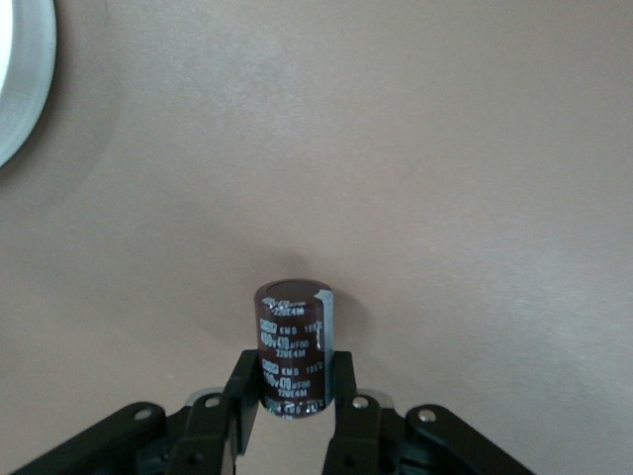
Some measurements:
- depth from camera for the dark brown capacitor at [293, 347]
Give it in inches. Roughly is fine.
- 5 in
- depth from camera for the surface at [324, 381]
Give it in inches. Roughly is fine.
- 6 in
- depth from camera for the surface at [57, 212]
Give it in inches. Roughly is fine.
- 7 in
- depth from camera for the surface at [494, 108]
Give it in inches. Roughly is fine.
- 7 in
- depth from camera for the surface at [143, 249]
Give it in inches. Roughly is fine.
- 7 in
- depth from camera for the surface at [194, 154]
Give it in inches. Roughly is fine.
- 7 in
